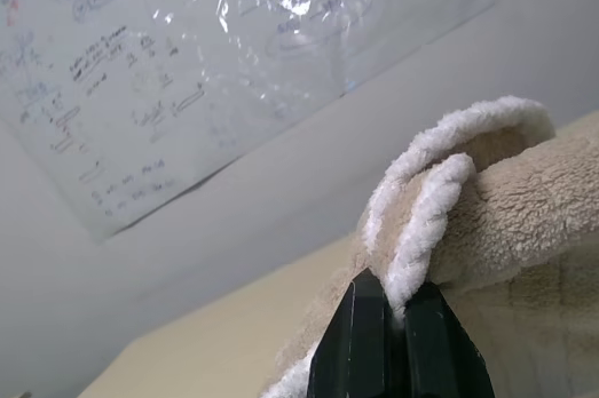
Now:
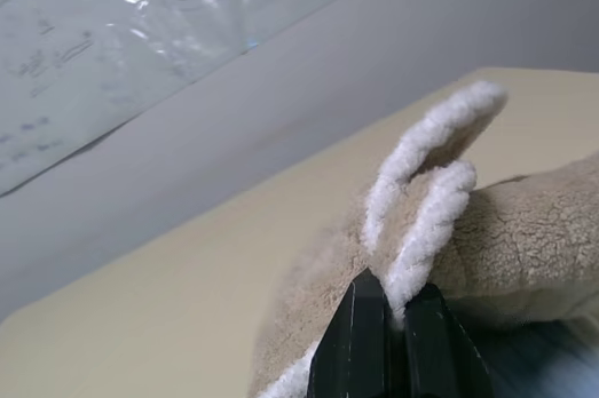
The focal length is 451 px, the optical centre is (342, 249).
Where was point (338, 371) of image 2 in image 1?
on the gripper
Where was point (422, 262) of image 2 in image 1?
moved
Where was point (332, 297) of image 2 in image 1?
moved
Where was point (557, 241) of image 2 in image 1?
moved
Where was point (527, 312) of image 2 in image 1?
moved
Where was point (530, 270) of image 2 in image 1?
moved
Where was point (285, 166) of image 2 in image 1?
hidden
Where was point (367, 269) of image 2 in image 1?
moved
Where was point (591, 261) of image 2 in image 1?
moved
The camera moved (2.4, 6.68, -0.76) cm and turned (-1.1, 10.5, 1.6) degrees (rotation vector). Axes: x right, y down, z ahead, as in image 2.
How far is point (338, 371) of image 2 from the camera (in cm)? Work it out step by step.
Match in image 1: it moves with the camera, so can't triangulate
Estimated depth ≈ 8.5 cm
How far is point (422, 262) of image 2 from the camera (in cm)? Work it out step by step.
Match in image 1: it moved, so can't triangulate
Estimated depth ≈ 9.8 cm
